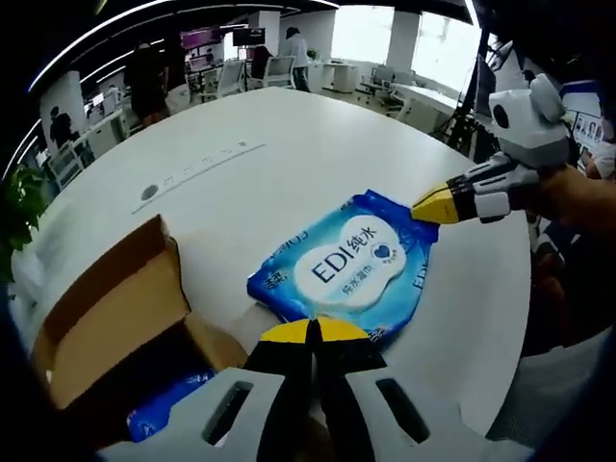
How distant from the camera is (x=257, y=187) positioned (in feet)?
0.94

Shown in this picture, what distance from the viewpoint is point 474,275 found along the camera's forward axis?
0.20 m

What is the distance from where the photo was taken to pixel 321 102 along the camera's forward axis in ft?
2.04

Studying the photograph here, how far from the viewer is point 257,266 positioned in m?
0.20

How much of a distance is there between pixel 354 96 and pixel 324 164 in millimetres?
4405

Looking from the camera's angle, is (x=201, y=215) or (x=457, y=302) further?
(x=201, y=215)

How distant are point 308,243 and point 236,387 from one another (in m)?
0.14

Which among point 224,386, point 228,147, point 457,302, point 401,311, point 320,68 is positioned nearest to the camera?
point 224,386

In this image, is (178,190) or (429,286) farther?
(178,190)

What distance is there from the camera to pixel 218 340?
3.67 inches

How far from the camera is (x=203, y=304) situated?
169mm

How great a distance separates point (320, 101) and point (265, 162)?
46.8 cm

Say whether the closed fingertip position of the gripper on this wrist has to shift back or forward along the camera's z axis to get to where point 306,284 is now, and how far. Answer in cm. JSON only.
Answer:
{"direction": "forward", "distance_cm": 3.4}

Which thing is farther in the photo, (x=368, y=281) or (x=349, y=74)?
(x=349, y=74)

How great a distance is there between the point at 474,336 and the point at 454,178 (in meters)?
0.17

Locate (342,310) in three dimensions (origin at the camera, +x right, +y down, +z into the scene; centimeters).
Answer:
(2.1, 6.2, 14.6)

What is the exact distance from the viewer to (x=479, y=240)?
0.24 m

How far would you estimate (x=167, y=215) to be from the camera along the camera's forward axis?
0.24 meters

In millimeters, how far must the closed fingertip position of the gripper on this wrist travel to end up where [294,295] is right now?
30

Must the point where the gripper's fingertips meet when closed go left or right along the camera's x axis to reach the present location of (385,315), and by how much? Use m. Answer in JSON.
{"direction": "right", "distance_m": 0.059}

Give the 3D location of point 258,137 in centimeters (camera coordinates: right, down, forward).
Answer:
(-12.4, -20.1, 40.3)

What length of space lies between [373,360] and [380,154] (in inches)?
15.31

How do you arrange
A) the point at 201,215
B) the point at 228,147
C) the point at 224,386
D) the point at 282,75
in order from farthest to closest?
the point at 282,75 → the point at 228,147 → the point at 201,215 → the point at 224,386

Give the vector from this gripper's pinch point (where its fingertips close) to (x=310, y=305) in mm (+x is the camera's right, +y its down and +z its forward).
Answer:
(-1, 7, 22)

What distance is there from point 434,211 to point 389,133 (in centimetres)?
39.4

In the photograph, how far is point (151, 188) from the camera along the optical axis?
0.28 meters

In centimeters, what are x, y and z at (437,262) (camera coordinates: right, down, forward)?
(15.1, 4.1, 21.6)
